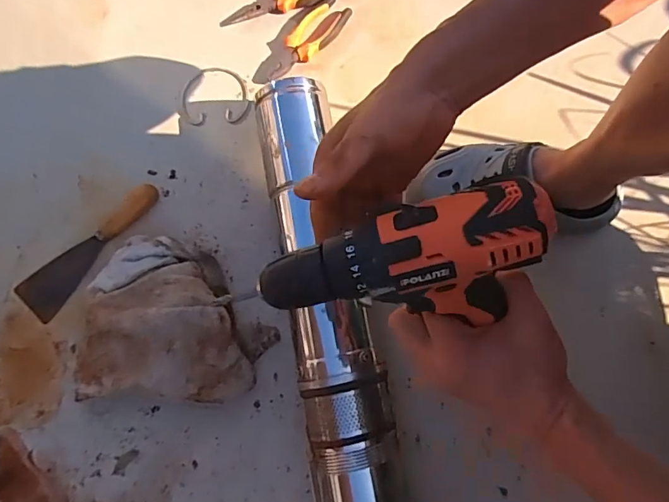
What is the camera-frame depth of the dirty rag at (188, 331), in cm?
52.9
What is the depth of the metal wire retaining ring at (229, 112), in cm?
65.0
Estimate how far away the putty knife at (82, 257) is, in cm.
56.3
